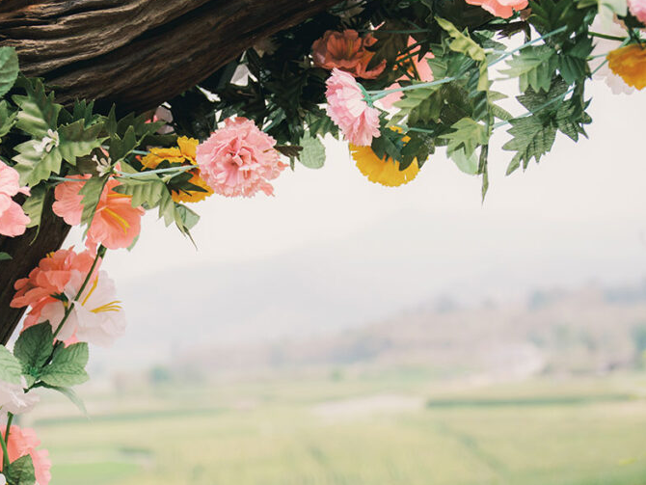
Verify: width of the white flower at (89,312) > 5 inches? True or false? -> False.
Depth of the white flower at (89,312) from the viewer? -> 77.7 centimeters.
